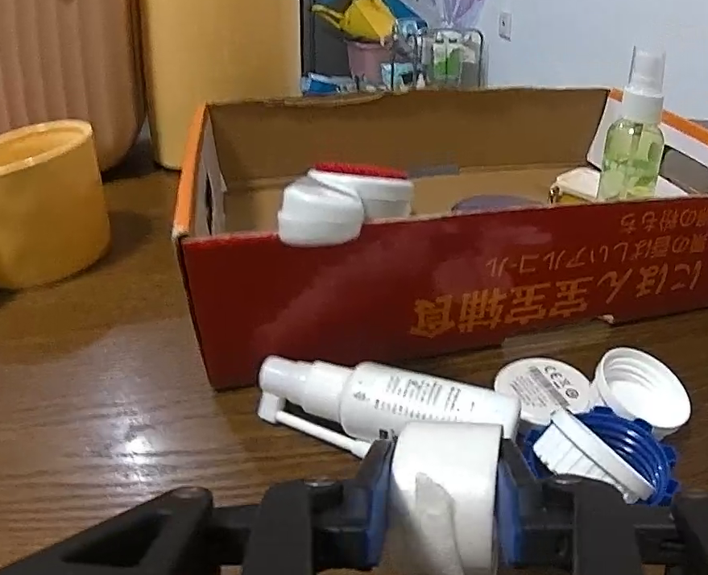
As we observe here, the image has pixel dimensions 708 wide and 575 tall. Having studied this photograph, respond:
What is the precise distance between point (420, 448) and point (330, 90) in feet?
9.360

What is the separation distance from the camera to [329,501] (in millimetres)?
103

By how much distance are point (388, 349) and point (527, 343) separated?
0.066 m

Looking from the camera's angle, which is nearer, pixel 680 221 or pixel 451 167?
pixel 680 221

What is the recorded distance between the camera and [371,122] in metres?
0.429

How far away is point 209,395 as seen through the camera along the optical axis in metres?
0.246

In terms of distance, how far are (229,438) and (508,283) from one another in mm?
129

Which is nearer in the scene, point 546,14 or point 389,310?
point 389,310

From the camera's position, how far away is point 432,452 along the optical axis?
4.97 inches

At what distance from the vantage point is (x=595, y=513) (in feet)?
0.278

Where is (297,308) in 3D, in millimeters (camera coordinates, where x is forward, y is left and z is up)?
(230, 22, -8)

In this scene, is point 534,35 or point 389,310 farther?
point 534,35

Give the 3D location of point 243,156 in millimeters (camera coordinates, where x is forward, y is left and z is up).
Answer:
(421, 80, 93)

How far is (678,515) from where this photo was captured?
0.271 ft

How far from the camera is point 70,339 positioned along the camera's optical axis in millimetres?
285

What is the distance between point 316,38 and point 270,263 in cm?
294.4

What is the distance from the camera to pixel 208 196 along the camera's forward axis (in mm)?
325

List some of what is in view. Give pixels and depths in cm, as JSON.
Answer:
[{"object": "yellow mug", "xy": [17, 207], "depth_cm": 30.2}, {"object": "white spray bottle", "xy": [399, 394], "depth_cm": 20.1}, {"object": "small white bottle", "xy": [448, 494], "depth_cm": 12.0}, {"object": "white screw cap", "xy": [641, 390], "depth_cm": 21.0}, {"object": "blue ribbed cap", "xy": [644, 449], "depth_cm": 17.8}, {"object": "red cardboard box", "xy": [488, 283], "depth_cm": 24.3}]
